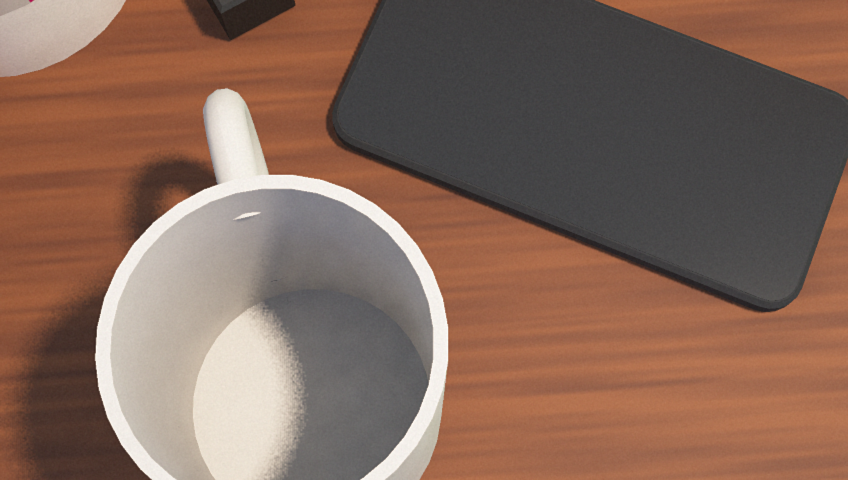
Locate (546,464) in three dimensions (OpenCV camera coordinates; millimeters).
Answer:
(35, 63, 376)

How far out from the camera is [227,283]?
0.347 meters

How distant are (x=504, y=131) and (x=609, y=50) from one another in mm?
41

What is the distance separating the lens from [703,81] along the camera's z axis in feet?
1.298

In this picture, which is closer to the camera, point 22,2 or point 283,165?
point 22,2

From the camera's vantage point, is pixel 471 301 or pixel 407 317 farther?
pixel 471 301

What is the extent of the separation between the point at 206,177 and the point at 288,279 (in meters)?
0.049

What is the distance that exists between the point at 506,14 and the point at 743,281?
0.106 metres

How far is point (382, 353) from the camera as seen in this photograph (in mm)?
380

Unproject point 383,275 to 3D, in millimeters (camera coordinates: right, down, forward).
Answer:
(-10, 9, 331)

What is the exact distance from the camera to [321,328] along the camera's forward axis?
0.381 m

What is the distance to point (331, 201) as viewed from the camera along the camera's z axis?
0.941ft

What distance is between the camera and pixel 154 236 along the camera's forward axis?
0.924 feet

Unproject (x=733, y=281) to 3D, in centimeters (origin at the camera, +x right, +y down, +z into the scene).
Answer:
(8.8, 1.2, 38.1)

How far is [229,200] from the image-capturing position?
11.32 inches

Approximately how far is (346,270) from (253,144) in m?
0.041

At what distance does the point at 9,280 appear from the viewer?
0.389m

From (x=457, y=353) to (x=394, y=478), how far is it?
0.101 metres

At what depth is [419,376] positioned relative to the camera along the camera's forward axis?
0.378m

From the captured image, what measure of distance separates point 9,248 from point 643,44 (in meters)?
0.197
